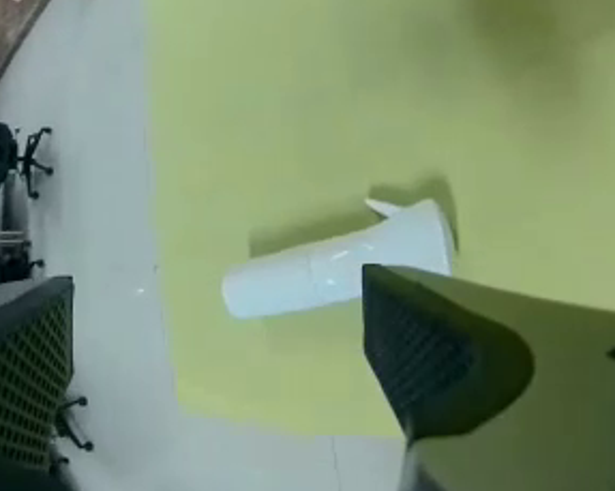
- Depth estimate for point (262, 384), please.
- about 14.6 inches
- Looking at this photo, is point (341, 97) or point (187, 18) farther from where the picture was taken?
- point (187, 18)
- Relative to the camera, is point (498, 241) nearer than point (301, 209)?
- yes
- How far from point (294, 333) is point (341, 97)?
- about 9.2 inches
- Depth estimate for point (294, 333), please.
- about 13.5 inches
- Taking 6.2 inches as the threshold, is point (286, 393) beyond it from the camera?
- yes
